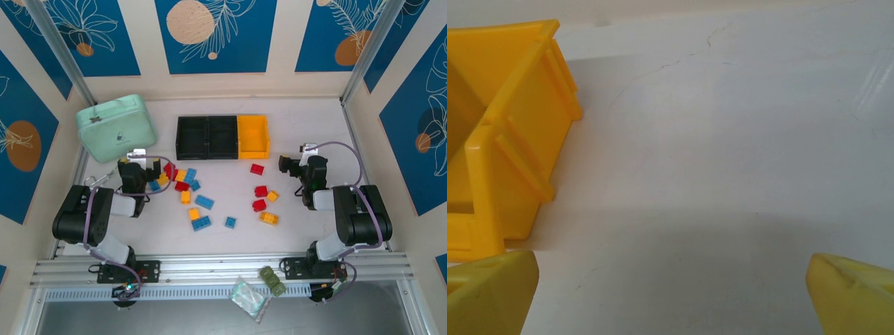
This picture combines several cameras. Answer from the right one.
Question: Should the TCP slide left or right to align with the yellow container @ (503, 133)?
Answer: left

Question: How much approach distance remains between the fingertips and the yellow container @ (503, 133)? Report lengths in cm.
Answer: approximately 7.4 cm

